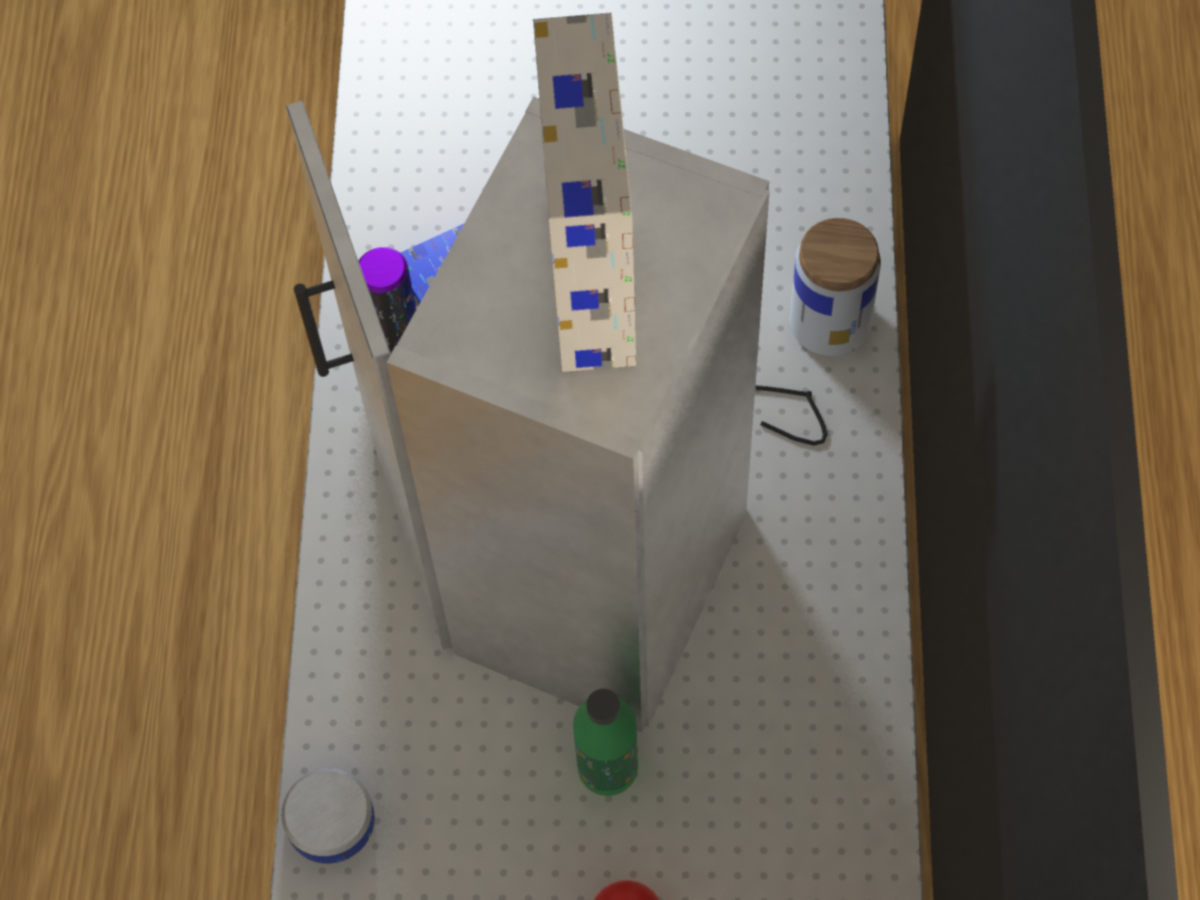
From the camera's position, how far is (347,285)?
175.1cm

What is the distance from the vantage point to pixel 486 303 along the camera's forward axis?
1.740 meters

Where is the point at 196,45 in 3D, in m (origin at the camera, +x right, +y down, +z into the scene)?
(-0.595, -0.596, 3.397)

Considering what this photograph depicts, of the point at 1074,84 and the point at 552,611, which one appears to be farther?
the point at 552,611

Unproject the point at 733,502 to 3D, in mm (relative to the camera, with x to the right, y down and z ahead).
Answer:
(128, 50, 2204)

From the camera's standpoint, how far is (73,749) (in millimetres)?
2920

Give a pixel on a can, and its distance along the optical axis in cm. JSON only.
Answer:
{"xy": [328, 816], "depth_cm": 215.5}

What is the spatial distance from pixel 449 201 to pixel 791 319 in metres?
0.398

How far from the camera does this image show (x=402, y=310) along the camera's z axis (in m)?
2.338

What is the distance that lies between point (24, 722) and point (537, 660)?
1035 mm

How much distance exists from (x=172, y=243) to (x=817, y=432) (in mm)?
1243

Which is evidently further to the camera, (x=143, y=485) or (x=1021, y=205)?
(x=143, y=485)

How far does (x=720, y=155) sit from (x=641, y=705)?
0.669 metres

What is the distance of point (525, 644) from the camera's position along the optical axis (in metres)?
2.142

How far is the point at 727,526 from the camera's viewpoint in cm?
222.5

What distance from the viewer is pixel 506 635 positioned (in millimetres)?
2143

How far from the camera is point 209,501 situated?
306.8cm

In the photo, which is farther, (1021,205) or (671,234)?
(1021,205)
